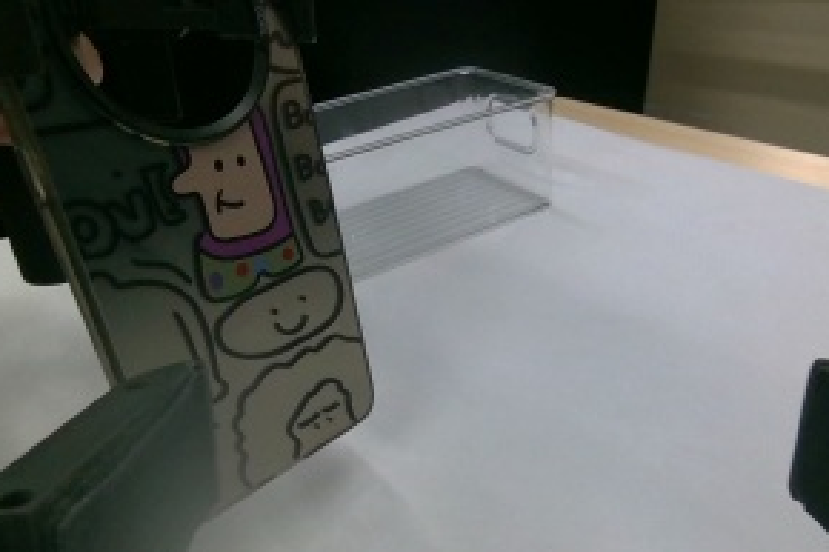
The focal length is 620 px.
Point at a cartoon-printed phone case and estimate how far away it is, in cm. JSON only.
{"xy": [178, 170], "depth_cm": 16.0}
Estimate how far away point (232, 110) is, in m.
0.167
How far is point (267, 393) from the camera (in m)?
0.189
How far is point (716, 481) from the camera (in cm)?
21.1
